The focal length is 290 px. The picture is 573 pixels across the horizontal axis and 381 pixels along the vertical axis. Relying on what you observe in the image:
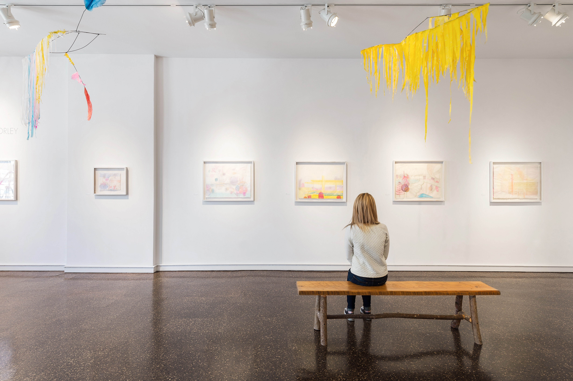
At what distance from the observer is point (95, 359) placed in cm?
258

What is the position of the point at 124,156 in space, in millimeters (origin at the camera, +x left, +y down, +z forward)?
(3071, -638, 5453)

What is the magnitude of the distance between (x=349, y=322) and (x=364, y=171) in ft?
10.1

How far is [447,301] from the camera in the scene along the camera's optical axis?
13.0 feet

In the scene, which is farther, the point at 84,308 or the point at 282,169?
the point at 282,169

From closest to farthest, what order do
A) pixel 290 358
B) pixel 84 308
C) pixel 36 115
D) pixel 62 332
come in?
pixel 290 358
pixel 62 332
pixel 84 308
pixel 36 115

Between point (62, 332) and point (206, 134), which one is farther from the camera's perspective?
point (206, 134)

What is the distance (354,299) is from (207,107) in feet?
14.2

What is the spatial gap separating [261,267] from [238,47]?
4084mm

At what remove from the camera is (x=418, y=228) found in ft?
18.2

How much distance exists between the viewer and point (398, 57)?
4.52 metres

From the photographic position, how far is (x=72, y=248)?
213 inches

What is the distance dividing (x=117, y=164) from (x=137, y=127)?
0.78 meters

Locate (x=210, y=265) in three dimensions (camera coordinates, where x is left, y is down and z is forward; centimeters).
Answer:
(145, 145, 553)

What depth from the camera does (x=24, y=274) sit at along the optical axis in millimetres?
5254

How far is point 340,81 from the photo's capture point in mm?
5582

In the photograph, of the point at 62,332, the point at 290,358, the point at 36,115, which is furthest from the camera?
the point at 36,115

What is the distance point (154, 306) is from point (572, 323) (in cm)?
506

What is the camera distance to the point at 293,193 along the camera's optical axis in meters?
5.58

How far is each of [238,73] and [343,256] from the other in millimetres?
4073

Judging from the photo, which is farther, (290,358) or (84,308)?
(84,308)

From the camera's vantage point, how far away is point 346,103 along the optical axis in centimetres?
558

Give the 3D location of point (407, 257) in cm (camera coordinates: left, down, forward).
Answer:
(-233, 128, 554)
